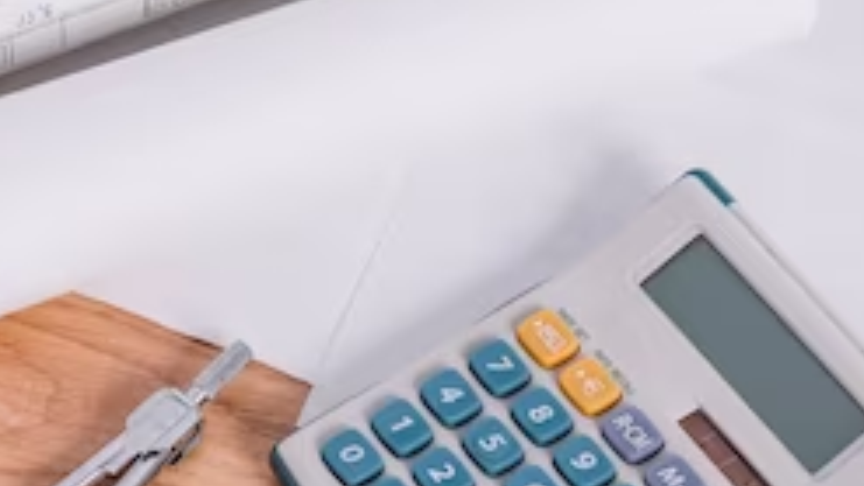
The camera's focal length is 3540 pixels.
- Please estimate how far the rolled blueprint seen at x=96, y=180 lies from the calculator seen at x=610, y=466. No need to be exact.
- 14 cm
- Can u tell how long the calculator display screen is
No need to be exact.
- 6 cm
- Work out how far the calculator is from the camera's viewpoint. No need to be exact.
- 83 cm
